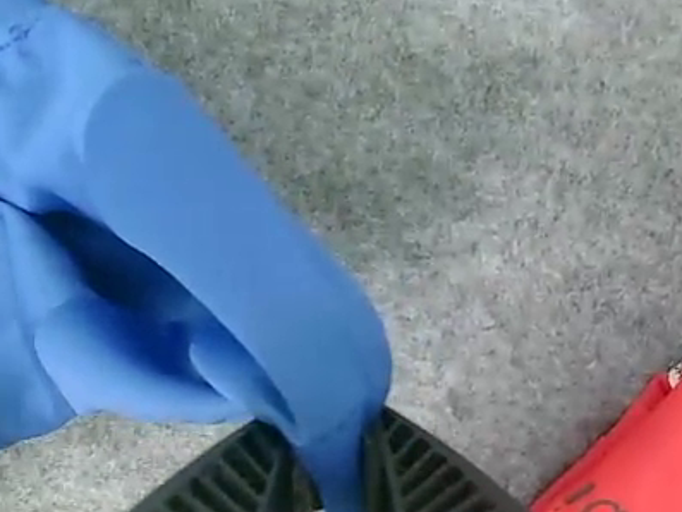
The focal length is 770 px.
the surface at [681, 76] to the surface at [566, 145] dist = 4.1 cm
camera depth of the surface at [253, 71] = 23.1 cm
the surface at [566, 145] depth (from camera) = 23.5 cm
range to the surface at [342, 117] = 23.3 cm
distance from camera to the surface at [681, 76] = 23.4 cm
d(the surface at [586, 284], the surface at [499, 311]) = 2.9 cm
